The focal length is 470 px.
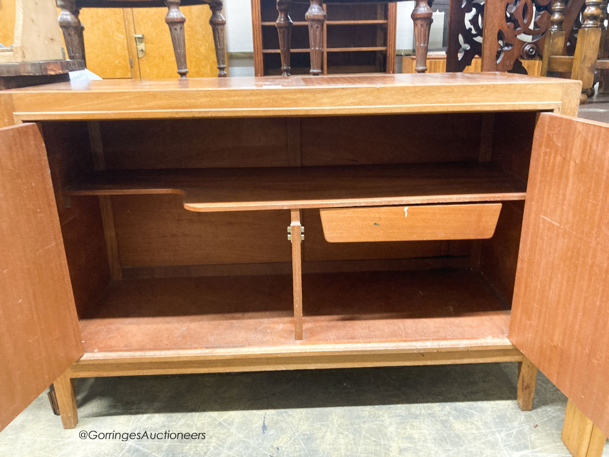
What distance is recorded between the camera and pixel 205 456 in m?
1.18

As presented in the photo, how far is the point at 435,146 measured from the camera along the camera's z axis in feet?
5.09

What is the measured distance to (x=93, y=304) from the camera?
58.6 inches

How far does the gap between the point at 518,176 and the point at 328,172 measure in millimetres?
552

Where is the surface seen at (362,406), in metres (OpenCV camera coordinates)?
(0.17, 0.51, 1.34)

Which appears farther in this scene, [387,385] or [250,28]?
[250,28]

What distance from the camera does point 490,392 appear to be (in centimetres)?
139

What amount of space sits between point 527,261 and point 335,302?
0.59 metres

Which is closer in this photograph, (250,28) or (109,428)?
(109,428)

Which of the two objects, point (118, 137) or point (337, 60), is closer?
point (118, 137)

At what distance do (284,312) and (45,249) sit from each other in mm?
682

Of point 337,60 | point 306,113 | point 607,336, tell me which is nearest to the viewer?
point 607,336

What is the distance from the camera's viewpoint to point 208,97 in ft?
3.43

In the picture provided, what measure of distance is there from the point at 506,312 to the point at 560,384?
374mm

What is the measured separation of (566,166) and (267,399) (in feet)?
3.29

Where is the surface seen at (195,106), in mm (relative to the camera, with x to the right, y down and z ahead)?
(-244, -275, 1048)

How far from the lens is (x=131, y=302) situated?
4.95 ft

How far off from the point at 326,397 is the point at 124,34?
3640mm

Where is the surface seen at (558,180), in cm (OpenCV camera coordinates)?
(54, -10, 99)

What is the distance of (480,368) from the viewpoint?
1.51 m

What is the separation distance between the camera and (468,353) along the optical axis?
1253mm

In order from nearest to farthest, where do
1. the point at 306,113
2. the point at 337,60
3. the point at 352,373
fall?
the point at 306,113 → the point at 352,373 → the point at 337,60

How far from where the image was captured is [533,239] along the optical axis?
109 centimetres
